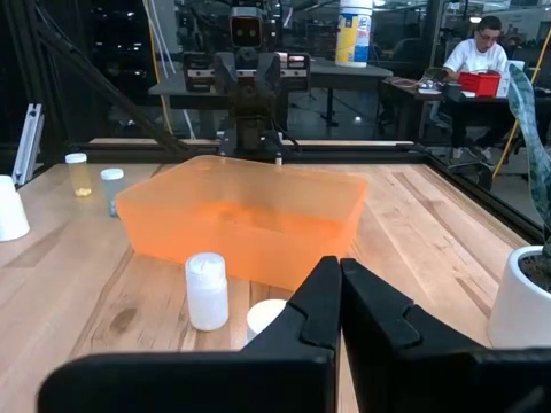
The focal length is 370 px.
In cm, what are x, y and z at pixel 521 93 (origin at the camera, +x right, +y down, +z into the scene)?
(19.2, -8.8, 27.3)

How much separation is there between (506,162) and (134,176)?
3.40m

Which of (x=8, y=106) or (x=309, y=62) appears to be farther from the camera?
(x=8, y=106)

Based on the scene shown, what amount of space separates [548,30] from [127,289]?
4156mm

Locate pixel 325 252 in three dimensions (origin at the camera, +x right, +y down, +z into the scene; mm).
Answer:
(46, 42, 335)

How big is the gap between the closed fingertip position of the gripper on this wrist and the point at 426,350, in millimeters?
53

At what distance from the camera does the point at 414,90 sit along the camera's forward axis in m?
2.39

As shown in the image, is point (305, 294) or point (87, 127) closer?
point (305, 294)

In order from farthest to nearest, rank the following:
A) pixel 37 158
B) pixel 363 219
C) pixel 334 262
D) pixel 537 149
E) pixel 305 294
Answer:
pixel 37 158 → pixel 363 219 → pixel 537 149 → pixel 334 262 → pixel 305 294

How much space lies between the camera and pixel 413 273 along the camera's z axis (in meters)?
0.40

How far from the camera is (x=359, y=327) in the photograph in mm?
78

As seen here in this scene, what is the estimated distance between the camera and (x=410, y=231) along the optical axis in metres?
0.49

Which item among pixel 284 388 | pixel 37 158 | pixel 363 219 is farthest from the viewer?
pixel 37 158

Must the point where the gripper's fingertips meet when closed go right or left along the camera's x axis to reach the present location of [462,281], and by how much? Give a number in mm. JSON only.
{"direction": "right", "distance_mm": 180}

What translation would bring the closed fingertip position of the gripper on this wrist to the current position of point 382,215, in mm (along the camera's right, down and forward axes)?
(138, -6, 427)

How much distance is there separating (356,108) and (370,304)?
3.81 meters

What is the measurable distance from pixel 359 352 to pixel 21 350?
32.2cm

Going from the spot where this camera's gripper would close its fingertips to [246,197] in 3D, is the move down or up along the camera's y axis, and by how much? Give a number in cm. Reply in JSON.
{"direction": "up", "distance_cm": 3.2}

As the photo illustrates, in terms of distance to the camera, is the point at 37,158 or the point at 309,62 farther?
the point at 37,158

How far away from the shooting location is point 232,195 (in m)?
0.56

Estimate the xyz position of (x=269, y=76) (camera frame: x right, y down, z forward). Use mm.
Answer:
(-7, -187, 538)

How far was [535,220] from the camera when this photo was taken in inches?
18.93

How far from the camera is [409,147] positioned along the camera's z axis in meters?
0.82

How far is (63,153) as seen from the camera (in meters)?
0.72

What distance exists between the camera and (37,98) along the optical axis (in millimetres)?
675

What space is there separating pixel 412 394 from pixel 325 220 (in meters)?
0.46

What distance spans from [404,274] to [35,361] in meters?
0.34
